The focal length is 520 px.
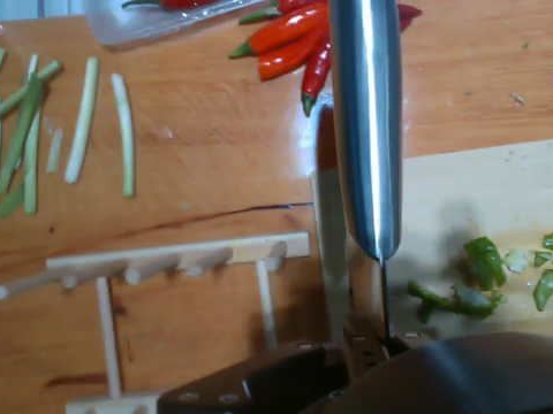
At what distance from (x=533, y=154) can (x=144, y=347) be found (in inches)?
13.42

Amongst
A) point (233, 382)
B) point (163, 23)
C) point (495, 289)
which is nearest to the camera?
point (233, 382)

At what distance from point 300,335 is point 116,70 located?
263 millimetres

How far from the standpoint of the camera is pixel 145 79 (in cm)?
42.8

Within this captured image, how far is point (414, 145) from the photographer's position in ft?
1.347

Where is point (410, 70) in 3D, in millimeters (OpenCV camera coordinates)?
(105, -107, 410)

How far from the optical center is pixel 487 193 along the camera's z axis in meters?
0.390

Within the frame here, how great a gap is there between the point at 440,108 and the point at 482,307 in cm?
15.5

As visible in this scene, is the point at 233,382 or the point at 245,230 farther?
the point at 245,230

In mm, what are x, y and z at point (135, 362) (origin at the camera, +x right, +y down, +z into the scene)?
(-117, 129, 432)

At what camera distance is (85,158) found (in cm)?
43.3

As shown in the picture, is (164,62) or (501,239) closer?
(501,239)

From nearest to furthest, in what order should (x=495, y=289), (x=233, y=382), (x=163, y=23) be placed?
(x=233, y=382)
(x=495, y=289)
(x=163, y=23)

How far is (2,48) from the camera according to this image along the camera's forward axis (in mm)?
436

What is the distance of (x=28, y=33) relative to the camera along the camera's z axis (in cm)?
43.4

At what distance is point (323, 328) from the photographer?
41.8cm

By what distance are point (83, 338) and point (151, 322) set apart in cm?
5.9

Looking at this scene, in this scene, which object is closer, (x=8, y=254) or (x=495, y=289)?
(x=495, y=289)

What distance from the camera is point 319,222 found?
1.343 feet

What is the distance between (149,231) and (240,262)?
0.080 meters

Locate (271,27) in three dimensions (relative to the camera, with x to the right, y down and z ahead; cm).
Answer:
(-0.4, -13.8, 40.2)

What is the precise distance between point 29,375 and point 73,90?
0.241 m

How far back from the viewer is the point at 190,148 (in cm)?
42.7
